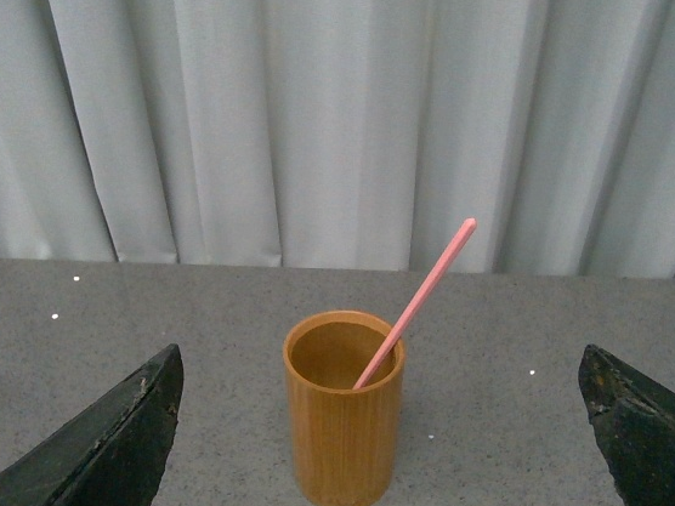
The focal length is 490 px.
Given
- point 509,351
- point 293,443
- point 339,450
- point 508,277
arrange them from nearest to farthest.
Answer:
point 339,450 → point 293,443 → point 509,351 → point 508,277

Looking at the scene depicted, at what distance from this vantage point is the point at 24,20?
49.5 centimetres

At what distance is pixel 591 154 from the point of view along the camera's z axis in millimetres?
568

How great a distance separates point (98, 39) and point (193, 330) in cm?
32.2

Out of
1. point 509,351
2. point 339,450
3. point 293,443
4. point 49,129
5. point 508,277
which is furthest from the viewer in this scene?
point 508,277

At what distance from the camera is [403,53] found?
507 millimetres

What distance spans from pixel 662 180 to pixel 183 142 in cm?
58.5

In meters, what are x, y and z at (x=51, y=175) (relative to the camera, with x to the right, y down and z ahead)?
(-0.351, -0.095, 0.583)

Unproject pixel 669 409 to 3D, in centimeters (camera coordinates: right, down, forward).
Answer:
(5.4, 2.5, 7.8)

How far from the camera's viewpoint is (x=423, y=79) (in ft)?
1.796

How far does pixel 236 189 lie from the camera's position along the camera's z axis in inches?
22.89

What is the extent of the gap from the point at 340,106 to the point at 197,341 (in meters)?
0.302

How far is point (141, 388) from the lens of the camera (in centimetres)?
8.2

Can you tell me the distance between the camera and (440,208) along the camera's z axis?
0.630 m

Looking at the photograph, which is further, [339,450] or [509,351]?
[509,351]

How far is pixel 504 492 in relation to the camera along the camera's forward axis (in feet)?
1.232

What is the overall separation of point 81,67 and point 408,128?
1.178 ft

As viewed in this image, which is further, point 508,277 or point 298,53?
point 508,277

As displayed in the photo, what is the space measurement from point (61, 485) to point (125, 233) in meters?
0.611

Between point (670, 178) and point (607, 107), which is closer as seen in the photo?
point (607, 107)

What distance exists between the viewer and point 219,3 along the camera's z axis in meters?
0.471

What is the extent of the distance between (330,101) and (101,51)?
0.246m

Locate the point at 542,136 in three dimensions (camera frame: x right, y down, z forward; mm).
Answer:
(251, -143, 593)
